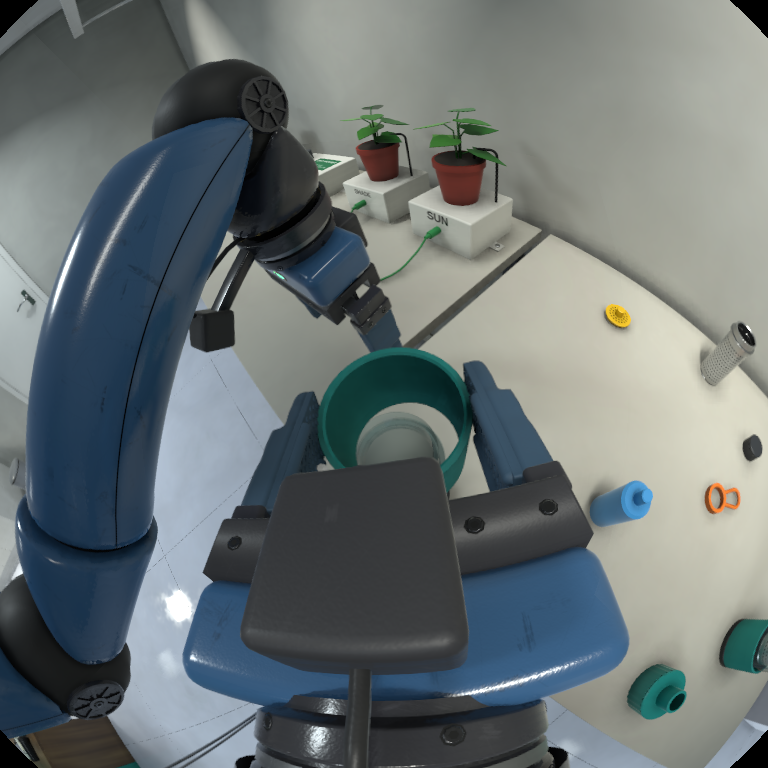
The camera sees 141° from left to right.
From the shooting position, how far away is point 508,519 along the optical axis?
6.1 centimetres

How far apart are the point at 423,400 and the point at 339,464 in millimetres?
85

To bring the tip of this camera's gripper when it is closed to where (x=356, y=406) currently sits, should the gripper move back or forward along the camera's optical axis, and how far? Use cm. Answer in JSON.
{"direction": "forward", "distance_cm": 2.9}

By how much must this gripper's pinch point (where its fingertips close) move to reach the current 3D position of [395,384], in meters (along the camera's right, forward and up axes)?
(0.003, 0.033, 0.008)

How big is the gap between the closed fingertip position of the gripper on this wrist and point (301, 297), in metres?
0.123

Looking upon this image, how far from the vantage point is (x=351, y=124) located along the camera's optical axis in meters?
0.713

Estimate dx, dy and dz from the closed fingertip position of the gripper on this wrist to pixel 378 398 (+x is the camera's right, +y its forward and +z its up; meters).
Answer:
(-0.008, 0.041, -0.001)

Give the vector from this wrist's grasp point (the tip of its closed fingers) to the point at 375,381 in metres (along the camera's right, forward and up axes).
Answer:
(-0.009, 0.024, 0.010)

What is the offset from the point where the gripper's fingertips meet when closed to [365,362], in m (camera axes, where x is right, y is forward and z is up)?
(-0.014, 0.007, 0.019)

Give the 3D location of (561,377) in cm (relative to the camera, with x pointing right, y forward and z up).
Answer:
(24.2, 37.8, 0.9)

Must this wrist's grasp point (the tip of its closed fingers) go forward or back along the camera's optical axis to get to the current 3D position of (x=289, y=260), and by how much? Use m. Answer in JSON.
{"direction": "forward", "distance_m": 0.021}

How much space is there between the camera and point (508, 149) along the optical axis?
1.535 ft

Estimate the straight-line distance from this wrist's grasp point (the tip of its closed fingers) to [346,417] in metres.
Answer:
0.037

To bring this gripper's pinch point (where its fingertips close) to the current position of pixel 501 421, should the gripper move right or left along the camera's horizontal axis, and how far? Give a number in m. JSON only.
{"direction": "right", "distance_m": 0.037}

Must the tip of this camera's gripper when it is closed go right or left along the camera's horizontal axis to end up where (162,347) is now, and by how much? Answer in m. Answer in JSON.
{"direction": "left", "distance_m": 0.092}

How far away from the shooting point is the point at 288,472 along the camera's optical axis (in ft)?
0.347

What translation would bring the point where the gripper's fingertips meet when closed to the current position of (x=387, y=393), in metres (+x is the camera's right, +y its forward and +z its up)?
(-0.002, 0.040, 0.002)

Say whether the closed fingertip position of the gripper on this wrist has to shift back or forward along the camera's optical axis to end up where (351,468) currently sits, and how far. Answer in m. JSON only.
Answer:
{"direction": "back", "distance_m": 0.102}

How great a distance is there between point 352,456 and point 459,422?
2.73 inches

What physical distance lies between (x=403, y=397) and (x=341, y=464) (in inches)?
3.13
